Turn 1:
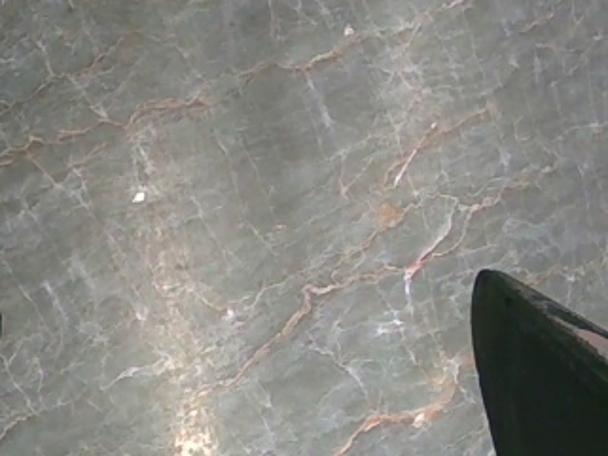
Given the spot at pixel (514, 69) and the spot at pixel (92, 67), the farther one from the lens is the spot at pixel (514, 69).
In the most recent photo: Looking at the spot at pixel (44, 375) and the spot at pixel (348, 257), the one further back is the spot at pixel (348, 257).
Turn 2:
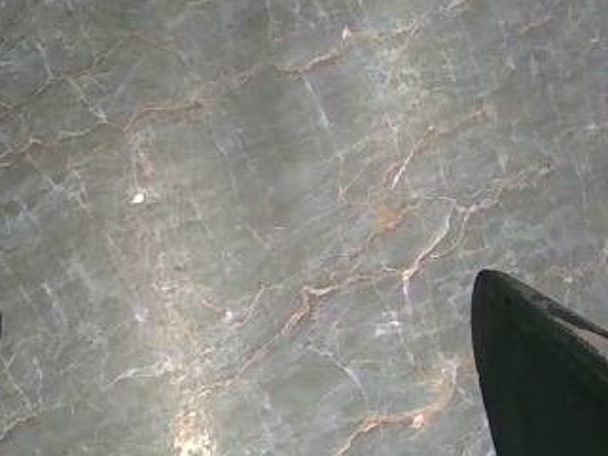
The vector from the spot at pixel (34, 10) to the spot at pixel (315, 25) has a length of four inches.
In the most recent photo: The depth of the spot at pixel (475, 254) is fifteen inches.
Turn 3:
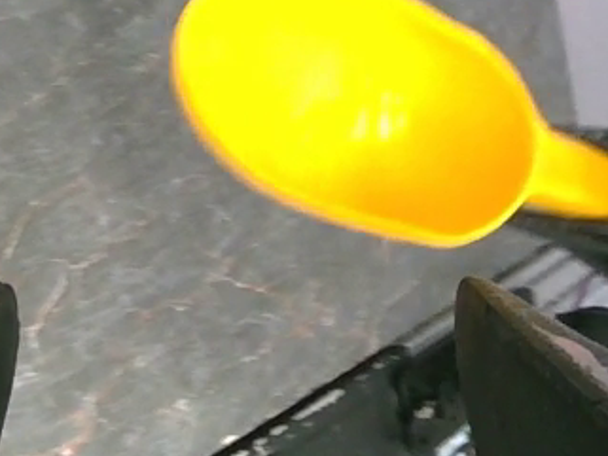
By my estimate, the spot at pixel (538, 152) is ten inches from the camera.
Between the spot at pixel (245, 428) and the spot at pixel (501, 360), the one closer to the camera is the spot at pixel (501, 360).
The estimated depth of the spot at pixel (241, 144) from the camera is seven inches.
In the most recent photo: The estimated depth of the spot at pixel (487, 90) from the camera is nine inches.
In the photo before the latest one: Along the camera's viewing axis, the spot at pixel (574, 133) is fifteen inches out.
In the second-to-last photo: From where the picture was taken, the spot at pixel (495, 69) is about fourteen inches away.
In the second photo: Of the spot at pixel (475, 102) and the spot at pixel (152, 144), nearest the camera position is the spot at pixel (152, 144).
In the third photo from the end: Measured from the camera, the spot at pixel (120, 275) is twelve inches away.
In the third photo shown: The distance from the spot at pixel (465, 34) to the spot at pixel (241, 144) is three inches.
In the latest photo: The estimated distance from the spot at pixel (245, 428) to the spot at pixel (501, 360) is sixteen inches.
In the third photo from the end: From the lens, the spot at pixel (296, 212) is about thirteen inches away.
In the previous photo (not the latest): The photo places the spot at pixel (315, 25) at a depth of thirteen inches.
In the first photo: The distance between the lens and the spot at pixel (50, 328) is eleven inches.
